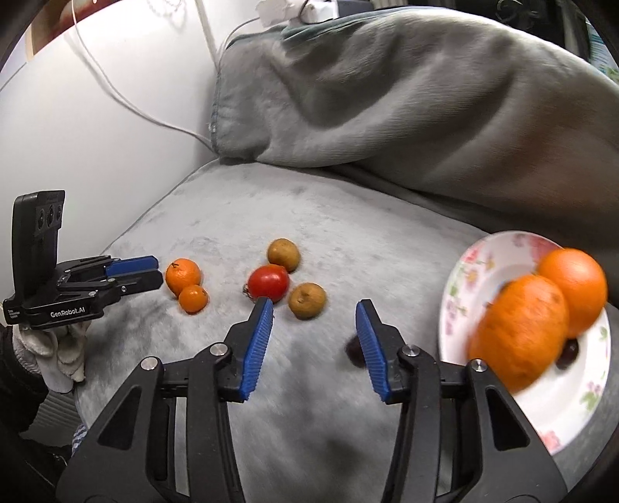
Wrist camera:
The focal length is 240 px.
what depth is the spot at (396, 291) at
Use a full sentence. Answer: The z-distance from the camera to the spot at (396, 291) is 17.3cm.
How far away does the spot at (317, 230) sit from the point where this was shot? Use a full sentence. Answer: The spot at (317, 230) has a depth from the camera of 23.2cm.
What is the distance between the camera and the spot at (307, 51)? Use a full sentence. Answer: The range from the camera to the spot at (307, 51) is 17.1cm.
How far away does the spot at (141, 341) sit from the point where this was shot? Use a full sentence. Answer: Relative to the camera, the spot at (141, 341) sits at a depth of 17.3cm.
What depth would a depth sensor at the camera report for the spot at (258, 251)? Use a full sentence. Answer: The camera sees the spot at (258, 251) at a depth of 22.8cm.
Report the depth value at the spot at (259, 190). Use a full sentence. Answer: As far as I can tell, the spot at (259, 190) is 30.1cm from the camera.
